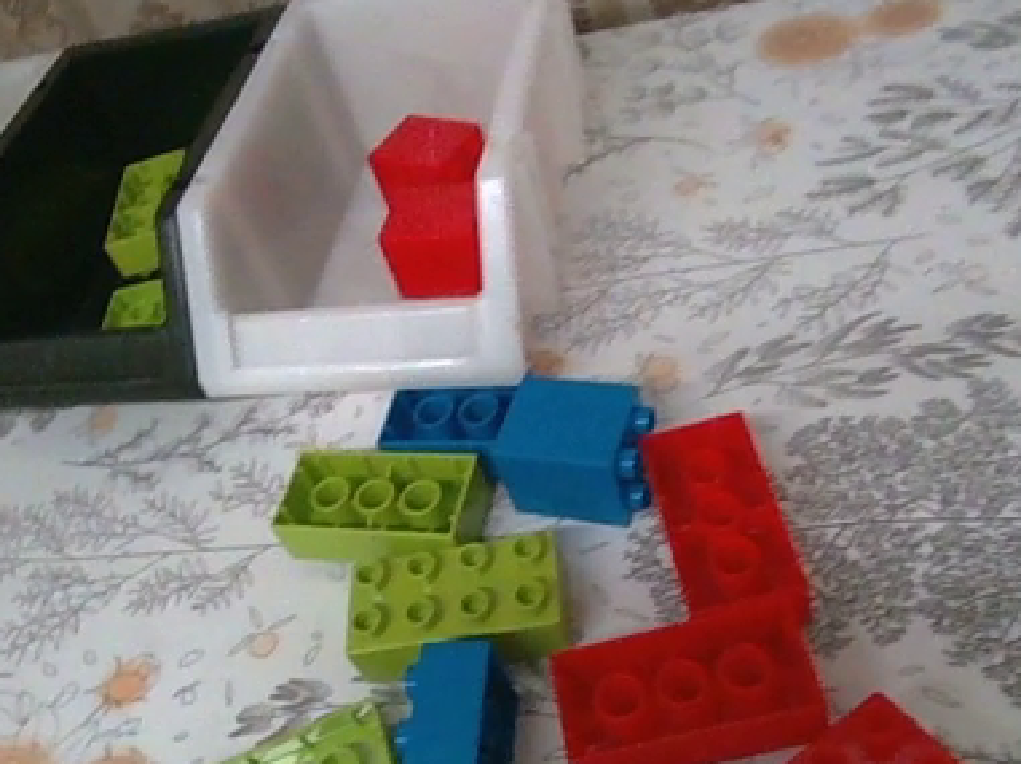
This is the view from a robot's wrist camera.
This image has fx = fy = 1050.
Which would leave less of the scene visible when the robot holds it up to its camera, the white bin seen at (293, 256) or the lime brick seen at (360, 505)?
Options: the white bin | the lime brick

the white bin

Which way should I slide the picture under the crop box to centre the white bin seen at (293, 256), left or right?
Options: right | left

right

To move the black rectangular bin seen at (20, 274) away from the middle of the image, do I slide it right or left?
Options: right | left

left

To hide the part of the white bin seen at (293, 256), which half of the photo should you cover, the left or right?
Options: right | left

left

